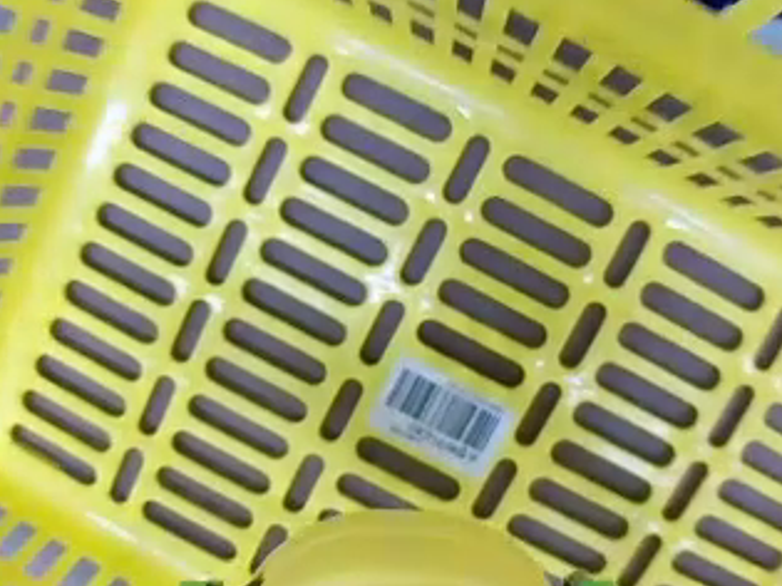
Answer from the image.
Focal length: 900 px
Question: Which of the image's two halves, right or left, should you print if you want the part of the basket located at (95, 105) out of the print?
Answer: Right

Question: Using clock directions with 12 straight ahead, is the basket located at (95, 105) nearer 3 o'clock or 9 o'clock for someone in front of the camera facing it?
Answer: 3 o'clock

